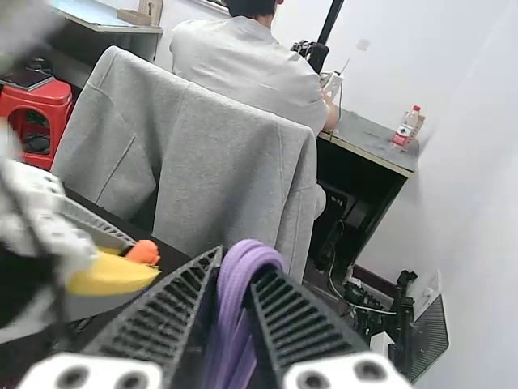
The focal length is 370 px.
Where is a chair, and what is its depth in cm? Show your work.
Pixel: (201, 161)
Endpoints: (70, 116), (313, 219)
Span in pixels = sqrt((313 - 70)^2 + (219 - 116)^2) = 264 px
Real span: about 57.9 cm
Depth = focal length * real span / span in pixels = 370 * 57.9 / 264 = 81.1 cm
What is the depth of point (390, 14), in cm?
184.3
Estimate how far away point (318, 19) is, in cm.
197.1
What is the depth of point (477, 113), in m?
1.685
